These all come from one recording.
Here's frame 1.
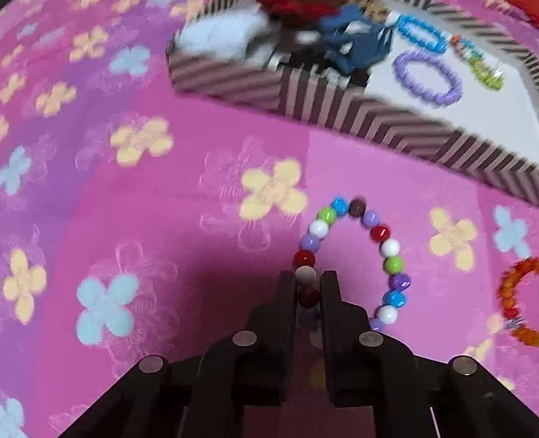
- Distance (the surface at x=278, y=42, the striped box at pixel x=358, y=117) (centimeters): 10
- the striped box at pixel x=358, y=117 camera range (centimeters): 16
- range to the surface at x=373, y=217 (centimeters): 15
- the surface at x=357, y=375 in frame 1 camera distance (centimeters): 7
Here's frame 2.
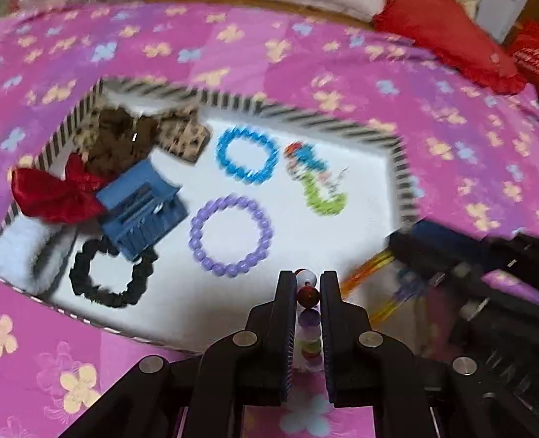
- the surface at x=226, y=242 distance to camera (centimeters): 23
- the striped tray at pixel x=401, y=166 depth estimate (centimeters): 27
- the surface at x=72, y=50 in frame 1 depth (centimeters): 22
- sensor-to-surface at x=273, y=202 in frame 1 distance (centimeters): 16
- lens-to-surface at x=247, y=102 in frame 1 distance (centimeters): 18
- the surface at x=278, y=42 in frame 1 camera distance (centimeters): 20
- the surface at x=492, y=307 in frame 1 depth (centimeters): 13
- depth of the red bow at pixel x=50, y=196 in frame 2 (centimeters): 16
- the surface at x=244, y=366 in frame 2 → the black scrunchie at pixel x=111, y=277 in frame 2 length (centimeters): 17
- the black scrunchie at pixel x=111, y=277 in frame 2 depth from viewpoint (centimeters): 20
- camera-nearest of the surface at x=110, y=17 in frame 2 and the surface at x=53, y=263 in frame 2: surface at x=53, y=263 in frame 2
